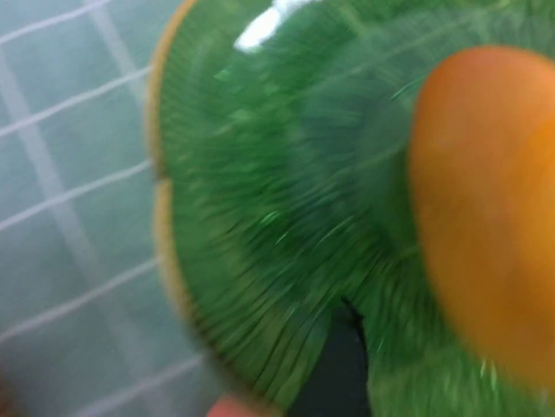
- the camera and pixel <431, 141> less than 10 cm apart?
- No.
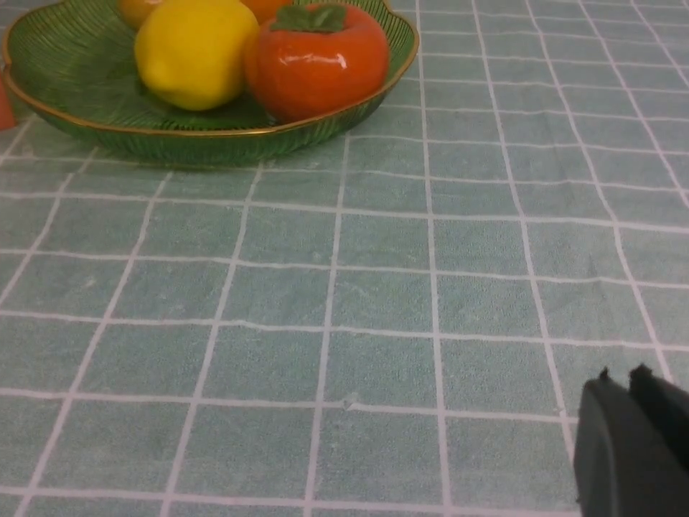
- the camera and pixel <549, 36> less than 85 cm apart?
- Yes.
